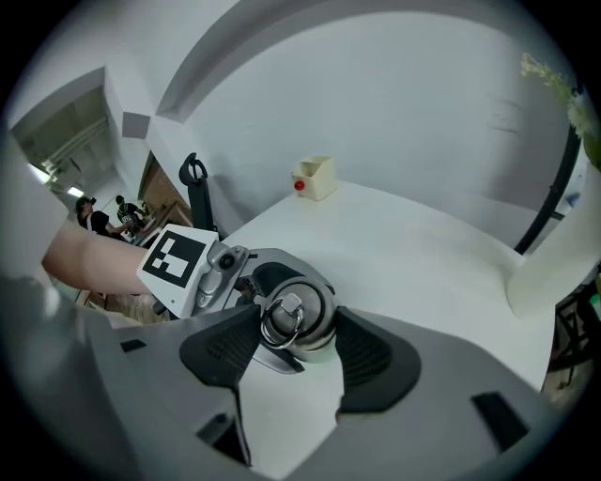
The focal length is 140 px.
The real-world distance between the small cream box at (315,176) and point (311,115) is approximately 333mm.
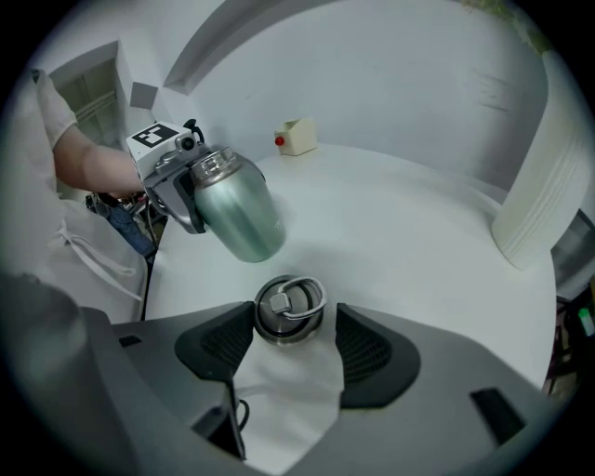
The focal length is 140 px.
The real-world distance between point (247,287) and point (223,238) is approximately 62mm.
